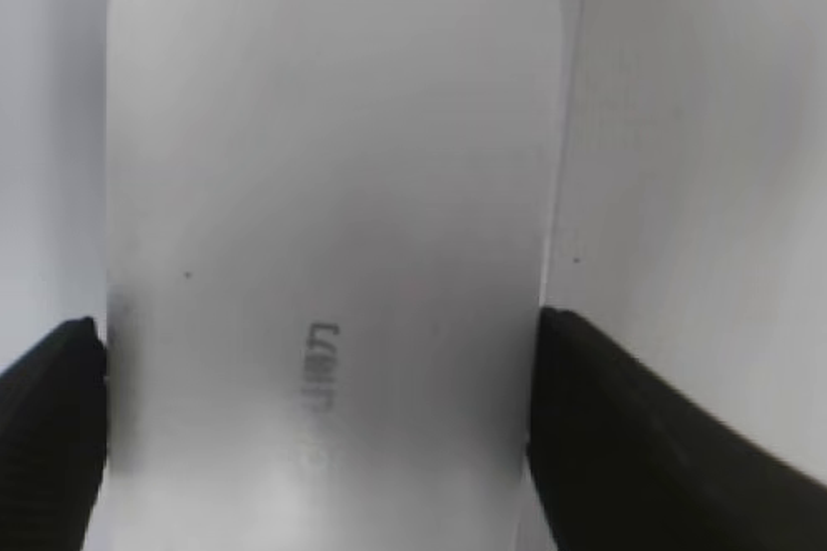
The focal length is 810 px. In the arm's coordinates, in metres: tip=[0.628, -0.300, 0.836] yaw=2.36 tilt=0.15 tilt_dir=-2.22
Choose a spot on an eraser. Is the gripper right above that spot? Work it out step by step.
Eraser: pixel (328, 263)
Where the gripper would land: (315, 370)
Gap right in the picture: about 0.001 m
Gap up in the picture: about 0.021 m
Picture right, in the arm's axes = (cos(yaw), sin(yaw)) = (cos(2.36), sin(2.36)) = (-0.710, 0.704)
Picture up, in the arm's axes = (-sin(yaw), cos(yaw)) = (-0.704, -0.710)
Move = gap right * picture right + gap up * picture up = 0.001 * (-0.710, 0.704) + 0.021 * (-0.704, -0.710) = (-0.015, -0.014) m
Goal = tip + move = (0.628, -0.300) + (-0.015, -0.014) = (0.613, -0.314) m
Distance to move = sqrt((-0.015)^2 + (-0.014)^2) = 0.021 m
Lined up (within 0.02 m)? 0.021 >= 0.02, so no
